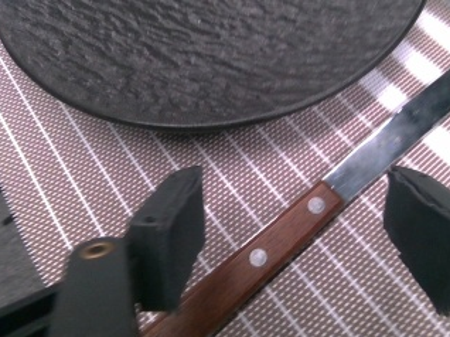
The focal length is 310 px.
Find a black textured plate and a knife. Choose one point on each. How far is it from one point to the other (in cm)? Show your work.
Black textured plate: at (195, 65), depth ≈ 13.2 cm
Knife: at (220, 293), depth ≈ 11.1 cm
Difference across the image ≈ 9.1 cm
Depth difference = 13.2 − 11.1 = 2.1 cm
Total distance = √(difference across the image² + depth difference²) = √(9.1² + 2.1²) = 9.3 cm
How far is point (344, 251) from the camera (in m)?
0.119
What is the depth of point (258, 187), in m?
0.128
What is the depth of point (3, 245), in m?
0.124
